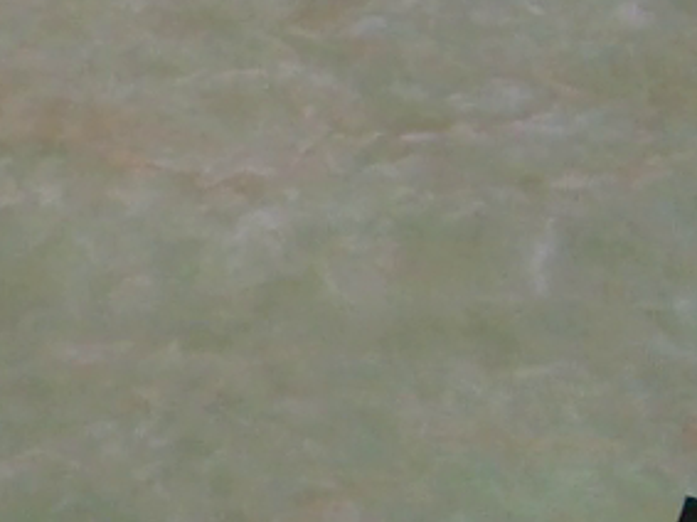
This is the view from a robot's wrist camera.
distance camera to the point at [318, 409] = 0.366 meters.
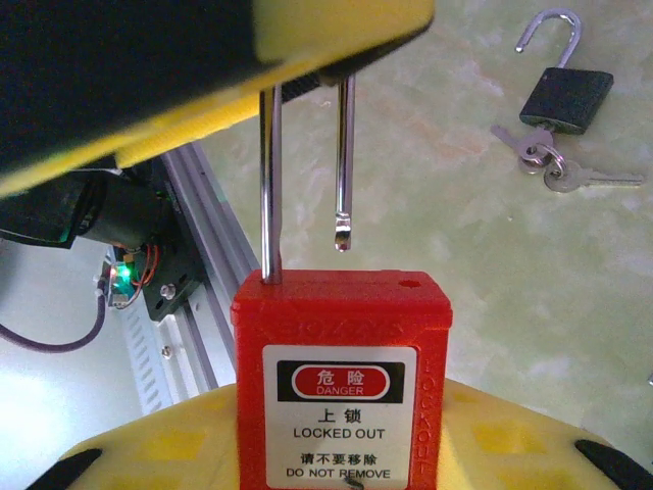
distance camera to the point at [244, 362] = 0.070 meters.
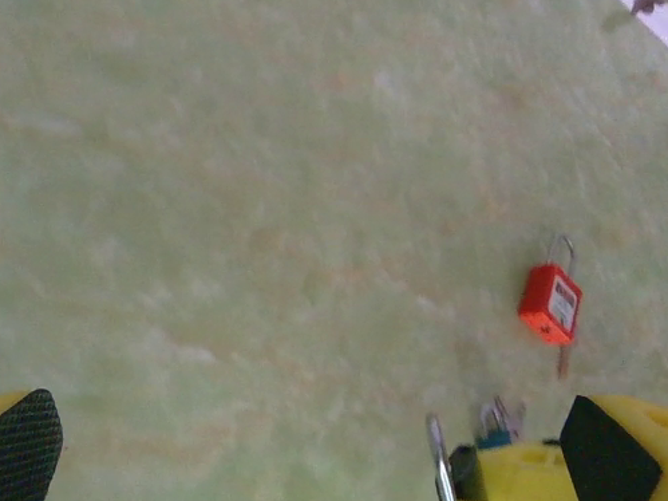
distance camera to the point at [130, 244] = 0.236 meters.
